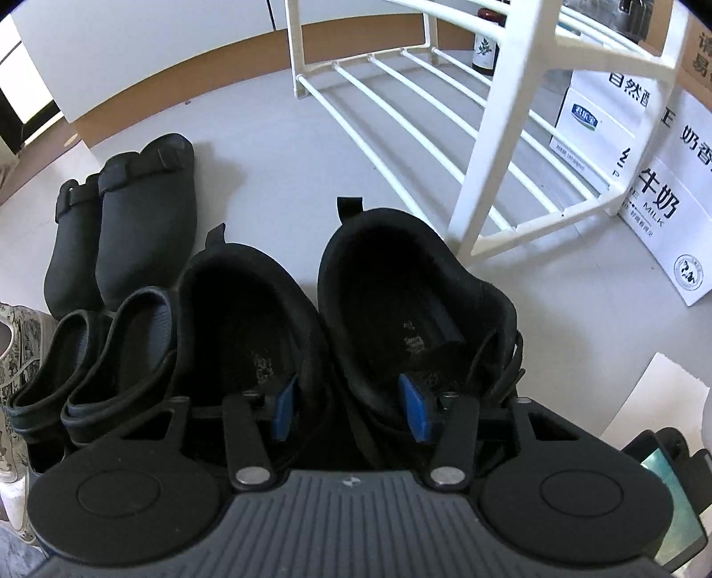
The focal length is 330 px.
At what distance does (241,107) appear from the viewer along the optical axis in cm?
41.9

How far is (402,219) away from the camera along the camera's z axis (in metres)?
0.160

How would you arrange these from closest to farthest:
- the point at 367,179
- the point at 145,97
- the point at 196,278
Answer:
the point at 196,278 < the point at 367,179 < the point at 145,97

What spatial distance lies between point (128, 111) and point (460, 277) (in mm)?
670

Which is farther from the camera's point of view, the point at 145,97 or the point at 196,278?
the point at 145,97

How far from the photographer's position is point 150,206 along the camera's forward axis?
0.261 meters

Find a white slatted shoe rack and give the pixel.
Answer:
[445,116]

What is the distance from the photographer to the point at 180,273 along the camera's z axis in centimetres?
27.5

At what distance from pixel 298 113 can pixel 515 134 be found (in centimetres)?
34.7

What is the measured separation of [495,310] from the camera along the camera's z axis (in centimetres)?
13.3

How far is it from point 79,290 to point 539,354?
1.378 ft

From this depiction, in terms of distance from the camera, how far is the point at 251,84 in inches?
17.90

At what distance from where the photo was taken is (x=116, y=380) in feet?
0.643

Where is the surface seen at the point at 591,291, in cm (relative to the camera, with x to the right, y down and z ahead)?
(21.6, -0.9, 24.8)

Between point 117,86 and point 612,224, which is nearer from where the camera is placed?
point 612,224

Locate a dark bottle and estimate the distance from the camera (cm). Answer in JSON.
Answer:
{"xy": [485, 49], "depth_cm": 39.1}

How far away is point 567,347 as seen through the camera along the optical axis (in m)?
0.230

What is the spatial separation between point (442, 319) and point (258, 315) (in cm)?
9.6

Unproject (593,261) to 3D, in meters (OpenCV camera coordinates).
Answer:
(0.232, -0.039, 0.261)
